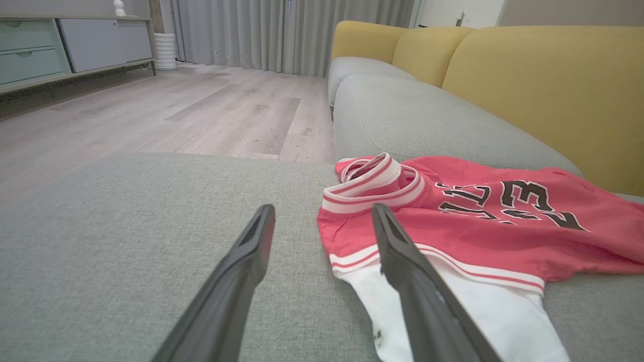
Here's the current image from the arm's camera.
(1) In this picture, how far from the camera is the wooden floor @ 150,111? Roughly is fine. Answer in a sentence.
Solution: The picture puts the wooden floor @ 150,111 at a depth of 152 cm.
(2) In this picture, how far from the camera is pixel 204,215? Roughly is fine. Tell me briefly.
Solution: The picture puts pixel 204,215 at a depth of 23 cm.
(3) In this picture, how far from the camera is pixel 305,333? Roughly is fine. Tell me briefly.
Solution: The picture puts pixel 305,333 at a depth of 15 cm.
(4) In this picture, how far from the camera is pixel 400,330? Roughly is fine. Tell me briefly.
Solution: The picture puts pixel 400,330 at a depth of 14 cm.
(5) In this picture, how far from the camera is pixel 165,21? Roughly is fine. Tell me briefly.
Solution: The picture puts pixel 165,21 at a depth of 287 cm.
(6) In this picture, how far from the camera is pixel 330,40? Roughly is fine. Tell me briefly.
Solution: The picture puts pixel 330,40 at a depth of 310 cm.
(7) Looking at this photo, would you say pixel 232,202 is nearer to the camera than pixel 312,140? Yes or no?
Solution: Yes
(8) What is the Euclidean distance between the wooden floor @ 150,111 and pixel 330,40? Roughly is fine. Answer in a sentence.
Solution: distance from the wooden floor @ 150,111 to pixel 330,40 is roughly 244 cm
